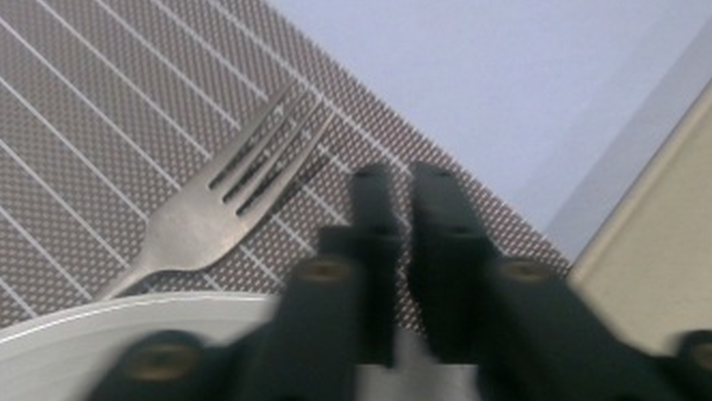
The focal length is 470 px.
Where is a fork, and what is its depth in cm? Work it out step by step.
Pixel: (213, 211)
Opposite edges: (144, 280), (318, 105)
Size in the image = sqrt((318 - 144)^2 + (280 - 105)^2) = 247 px
Actual size ≈ 7.1 cm
Depth = focal length * actual size / size in the image = 470 * 7.1 / 247 = 13.5 cm
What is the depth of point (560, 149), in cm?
14.7
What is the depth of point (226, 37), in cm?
14.5
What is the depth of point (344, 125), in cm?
14.1
